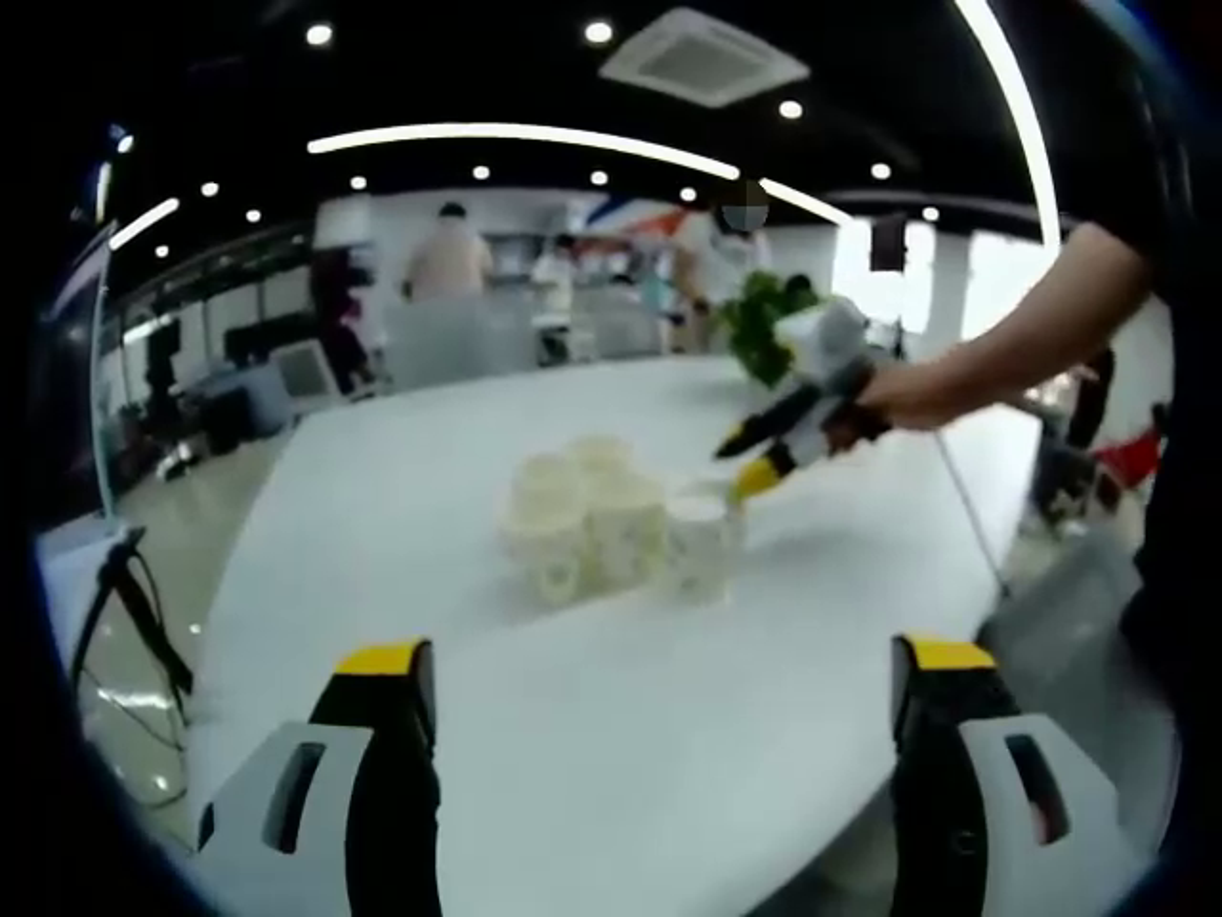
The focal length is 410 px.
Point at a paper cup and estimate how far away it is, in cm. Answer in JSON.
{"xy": [625, 501], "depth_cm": 32.5}
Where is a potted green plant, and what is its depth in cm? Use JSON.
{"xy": [749, 316], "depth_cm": 79.8}
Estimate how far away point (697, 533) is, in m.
0.304
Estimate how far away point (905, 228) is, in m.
1.522
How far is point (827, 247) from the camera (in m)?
5.025
